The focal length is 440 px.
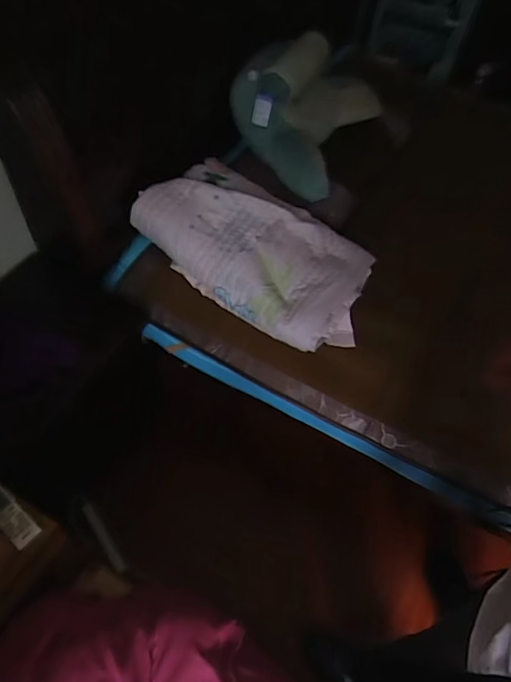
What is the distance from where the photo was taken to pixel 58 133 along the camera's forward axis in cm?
101.1

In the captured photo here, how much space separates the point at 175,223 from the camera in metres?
1.193

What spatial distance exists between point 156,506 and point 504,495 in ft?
2.993

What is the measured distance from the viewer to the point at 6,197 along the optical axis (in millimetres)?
1067

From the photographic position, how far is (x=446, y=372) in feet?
3.833

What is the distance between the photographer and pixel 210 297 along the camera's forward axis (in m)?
1.247

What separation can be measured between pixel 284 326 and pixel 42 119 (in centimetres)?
69.1

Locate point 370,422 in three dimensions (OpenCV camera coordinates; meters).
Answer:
(0.273, 0.206, 1.061)

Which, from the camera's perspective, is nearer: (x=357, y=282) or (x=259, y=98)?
(x=357, y=282)

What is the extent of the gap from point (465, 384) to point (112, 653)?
1011mm

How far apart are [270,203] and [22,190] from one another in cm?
61.7

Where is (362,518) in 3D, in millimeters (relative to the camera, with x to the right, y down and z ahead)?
(316, 539, 1265)

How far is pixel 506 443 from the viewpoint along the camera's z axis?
3.710 ft

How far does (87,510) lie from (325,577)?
0.728 meters

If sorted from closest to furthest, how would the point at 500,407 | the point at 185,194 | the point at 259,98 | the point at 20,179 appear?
the point at 20,179, the point at 500,407, the point at 185,194, the point at 259,98

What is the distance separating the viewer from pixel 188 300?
1.232 meters

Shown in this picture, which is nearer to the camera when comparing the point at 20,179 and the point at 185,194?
the point at 20,179

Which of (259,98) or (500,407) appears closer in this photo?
(500,407)

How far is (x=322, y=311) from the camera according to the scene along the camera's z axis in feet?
3.788

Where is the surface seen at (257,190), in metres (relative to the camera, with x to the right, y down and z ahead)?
(-0.001, -0.429, 1.379)

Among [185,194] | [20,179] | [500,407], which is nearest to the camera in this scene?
[20,179]

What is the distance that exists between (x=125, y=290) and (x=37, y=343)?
0.284 m

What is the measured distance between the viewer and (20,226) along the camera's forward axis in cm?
112.2
